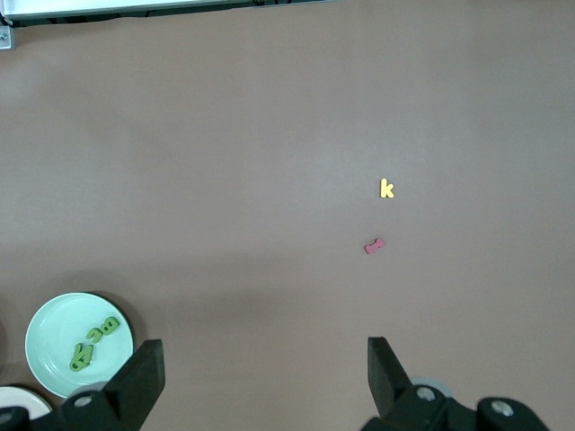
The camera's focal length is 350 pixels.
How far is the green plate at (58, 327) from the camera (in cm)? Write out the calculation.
Physical size ≈ 19.3 cm
Edges: (28, 360), (126, 321)
Size in pixels = √((126 - 28)² + (360 - 321)²) = 105 px
Depth = focal length × physical size / size in pixels = 350 × 19.3 / 105 = 64.3 cm
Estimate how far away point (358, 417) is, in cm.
64.2
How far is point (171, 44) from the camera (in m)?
0.629
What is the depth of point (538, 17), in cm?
60.7
